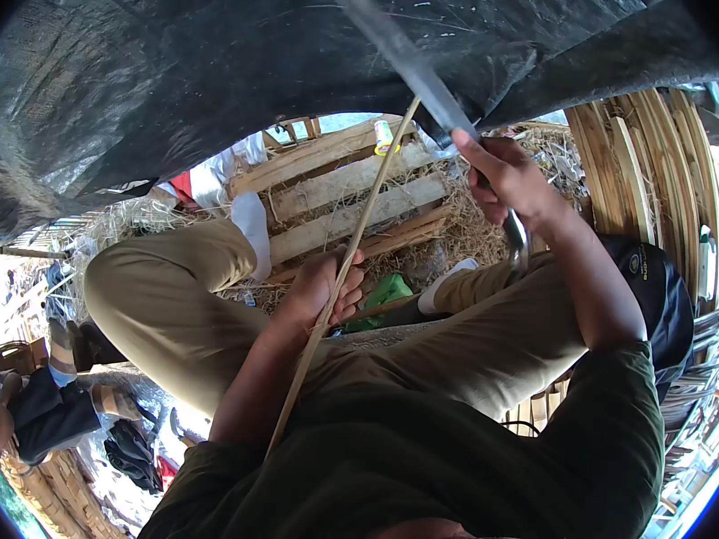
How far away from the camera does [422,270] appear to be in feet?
3.612

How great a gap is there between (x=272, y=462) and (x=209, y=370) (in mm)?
166

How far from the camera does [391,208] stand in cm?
78.5

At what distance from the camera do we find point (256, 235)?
70.2 cm

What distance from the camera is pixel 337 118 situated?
4.080 feet

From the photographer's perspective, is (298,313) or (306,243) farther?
(306,243)

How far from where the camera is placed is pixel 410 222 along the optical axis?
0.845 m

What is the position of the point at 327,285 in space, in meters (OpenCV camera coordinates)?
(-0.036, 0.018, 0.310)

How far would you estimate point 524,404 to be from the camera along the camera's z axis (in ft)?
1.663

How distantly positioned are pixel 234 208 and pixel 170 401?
593 mm

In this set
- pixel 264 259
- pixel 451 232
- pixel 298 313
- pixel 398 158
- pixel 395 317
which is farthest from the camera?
pixel 451 232

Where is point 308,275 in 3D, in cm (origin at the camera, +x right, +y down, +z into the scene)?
(-5.9, 0.7, 31.4)

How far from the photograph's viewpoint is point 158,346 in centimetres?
27.9

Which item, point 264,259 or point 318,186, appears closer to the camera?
point 264,259

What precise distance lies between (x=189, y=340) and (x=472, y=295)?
21.22 inches

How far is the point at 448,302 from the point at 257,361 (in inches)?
19.06

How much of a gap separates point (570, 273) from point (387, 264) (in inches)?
33.27

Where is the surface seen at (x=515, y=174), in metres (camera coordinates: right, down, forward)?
(0.150, -0.090, 0.223)

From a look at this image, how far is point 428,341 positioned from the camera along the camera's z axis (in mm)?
443

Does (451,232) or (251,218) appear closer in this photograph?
(251,218)

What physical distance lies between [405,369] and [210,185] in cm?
72.8

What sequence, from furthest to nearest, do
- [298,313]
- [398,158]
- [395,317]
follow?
[395,317] → [398,158] → [298,313]

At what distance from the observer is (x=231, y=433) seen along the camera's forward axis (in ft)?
0.906
